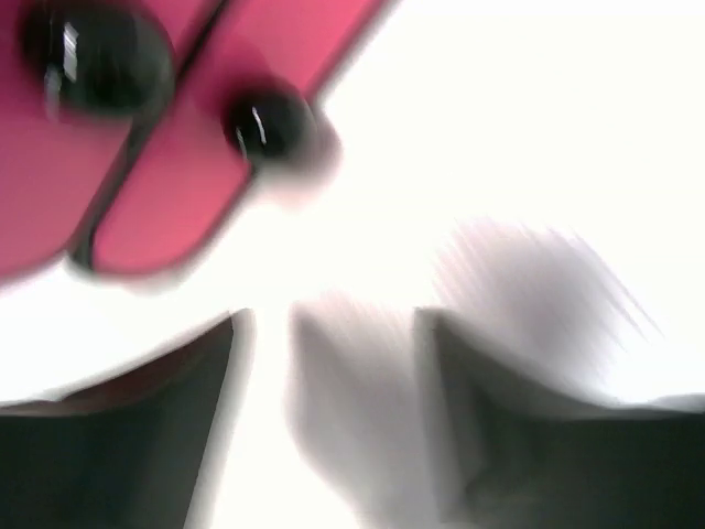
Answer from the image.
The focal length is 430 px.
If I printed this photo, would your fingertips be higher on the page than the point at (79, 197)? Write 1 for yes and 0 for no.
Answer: 0.
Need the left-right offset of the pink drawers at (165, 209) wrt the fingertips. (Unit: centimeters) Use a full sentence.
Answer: For the fingers to line up with the pink drawers at (165, 209), the hand should shift 6.8 cm to the left.
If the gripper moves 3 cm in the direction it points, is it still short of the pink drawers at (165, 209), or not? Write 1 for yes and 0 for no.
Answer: 1
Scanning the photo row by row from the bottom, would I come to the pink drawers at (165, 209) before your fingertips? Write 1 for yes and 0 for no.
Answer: 0.
